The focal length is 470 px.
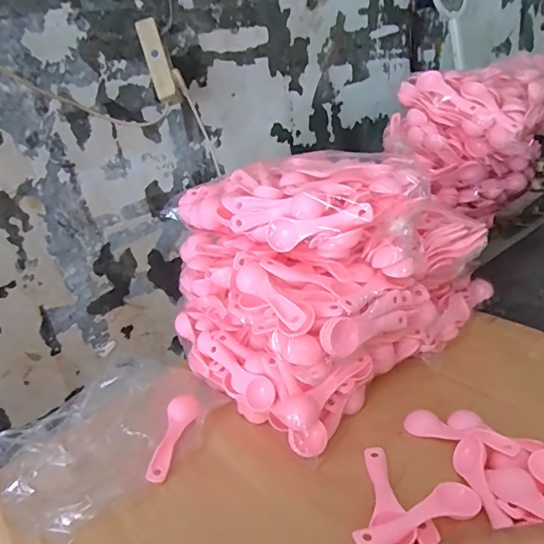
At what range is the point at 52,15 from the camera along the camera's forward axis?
3.052 ft

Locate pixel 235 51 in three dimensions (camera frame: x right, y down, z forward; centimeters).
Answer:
(-9.0, -54.1, 115.7)

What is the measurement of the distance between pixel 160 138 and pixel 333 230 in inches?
28.91

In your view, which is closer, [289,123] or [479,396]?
[479,396]

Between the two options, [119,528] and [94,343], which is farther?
[94,343]

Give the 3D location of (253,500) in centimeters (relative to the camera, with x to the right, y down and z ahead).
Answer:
(-1.8, 21.9, 45.4)

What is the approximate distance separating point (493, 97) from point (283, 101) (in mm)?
671

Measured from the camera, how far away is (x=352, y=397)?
0.516 meters

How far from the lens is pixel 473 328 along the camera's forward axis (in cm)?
62.5

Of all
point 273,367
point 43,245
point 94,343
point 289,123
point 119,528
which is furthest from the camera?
point 289,123

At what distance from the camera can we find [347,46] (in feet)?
4.423

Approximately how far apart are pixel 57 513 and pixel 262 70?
1.076 meters

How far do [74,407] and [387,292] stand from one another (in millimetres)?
394

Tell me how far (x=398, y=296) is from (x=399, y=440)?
147mm

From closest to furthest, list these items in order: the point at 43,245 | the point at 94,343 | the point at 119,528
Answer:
the point at 119,528
the point at 43,245
the point at 94,343

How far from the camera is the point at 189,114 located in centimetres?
108.6

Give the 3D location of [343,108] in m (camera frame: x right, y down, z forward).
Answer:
(0.211, -0.484, 1.395)

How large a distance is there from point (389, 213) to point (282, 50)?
2.935 feet

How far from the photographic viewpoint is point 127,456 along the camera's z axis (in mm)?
484

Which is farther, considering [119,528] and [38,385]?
[38,385]

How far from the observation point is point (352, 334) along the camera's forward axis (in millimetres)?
445

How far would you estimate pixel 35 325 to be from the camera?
3.356 feet

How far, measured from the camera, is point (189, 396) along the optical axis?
22.21 inches
